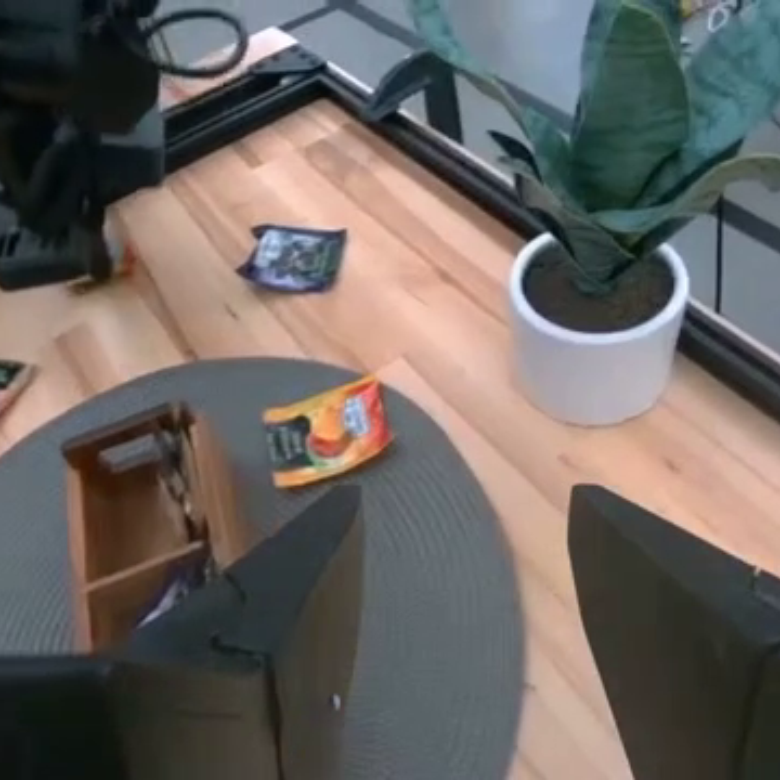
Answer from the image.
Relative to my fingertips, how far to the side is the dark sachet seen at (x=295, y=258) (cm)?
Approximately 10 cm to the left.
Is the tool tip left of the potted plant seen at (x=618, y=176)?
Yes.
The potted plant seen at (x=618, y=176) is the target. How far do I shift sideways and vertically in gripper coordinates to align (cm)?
The alignment correction needed for the potted plant seen at (x=618, y=176) in the tool frame is 8 cm to the right and 4 cm up.
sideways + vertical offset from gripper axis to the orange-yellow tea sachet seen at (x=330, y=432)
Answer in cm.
It's 6 cm to the left and 12 cm down.
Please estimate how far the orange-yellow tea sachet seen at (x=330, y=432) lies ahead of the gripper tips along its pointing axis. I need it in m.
Approximately 0.30 m.
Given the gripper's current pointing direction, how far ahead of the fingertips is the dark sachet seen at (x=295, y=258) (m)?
0.44 m.
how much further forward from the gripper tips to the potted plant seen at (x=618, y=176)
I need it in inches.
9 in from the fingertips.
